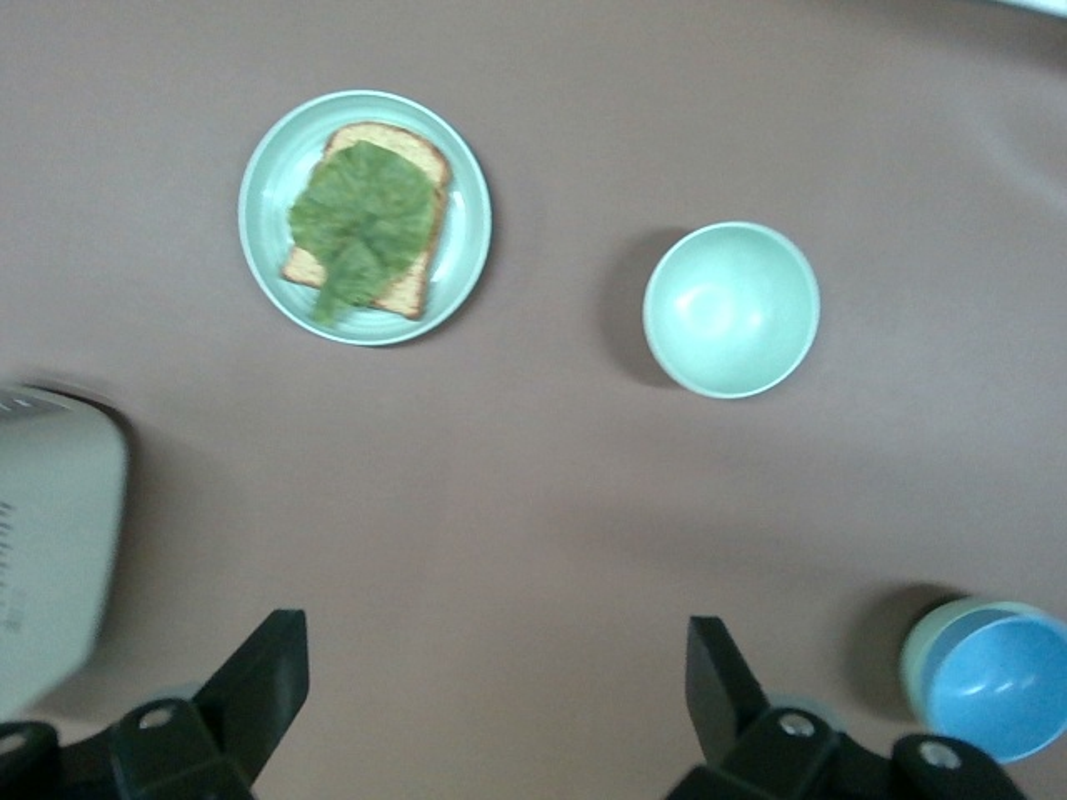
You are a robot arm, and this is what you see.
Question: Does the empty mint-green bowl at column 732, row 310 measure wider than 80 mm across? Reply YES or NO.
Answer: YES

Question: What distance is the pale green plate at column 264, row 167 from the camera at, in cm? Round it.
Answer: The pale green plate at column 264, row 167 is at a depth of 52 cm.

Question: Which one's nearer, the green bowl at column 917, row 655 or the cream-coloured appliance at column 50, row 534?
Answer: In the depth comparison of the green bowl at column 917, row 655 and the cream-coloured appliance at column 50, row 534, the closer one is the cream-coloured appliance.

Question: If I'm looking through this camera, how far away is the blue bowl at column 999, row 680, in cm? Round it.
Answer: The blue bowl at column 999, row 680 has a depth from the camera of 57 cm.

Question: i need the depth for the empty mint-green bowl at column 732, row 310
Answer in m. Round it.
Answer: The estimated depth of the empty mint-green bowl at column 732, row 310 from the camera is 0.54 m.

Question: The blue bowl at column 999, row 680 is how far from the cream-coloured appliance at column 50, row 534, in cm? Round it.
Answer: The real-world distance between the cream-coloured appliance at column 50, row 534 and the blue bowl at column 999, row 680 is approximately 79 cm.

